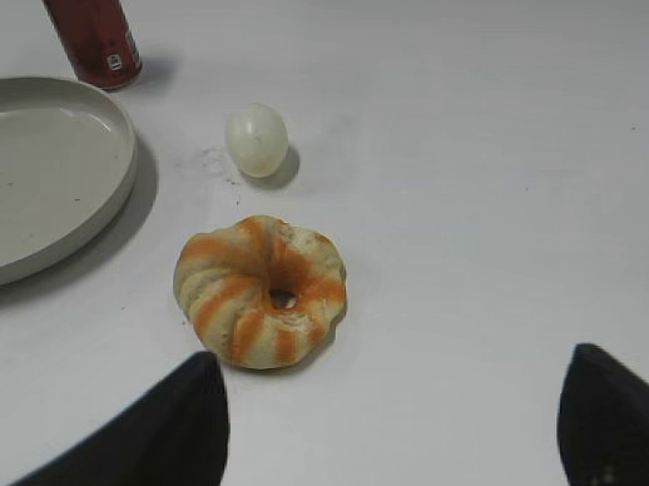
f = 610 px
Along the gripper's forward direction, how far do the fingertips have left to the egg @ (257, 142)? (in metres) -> 0.358 m
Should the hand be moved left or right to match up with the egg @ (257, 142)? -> left
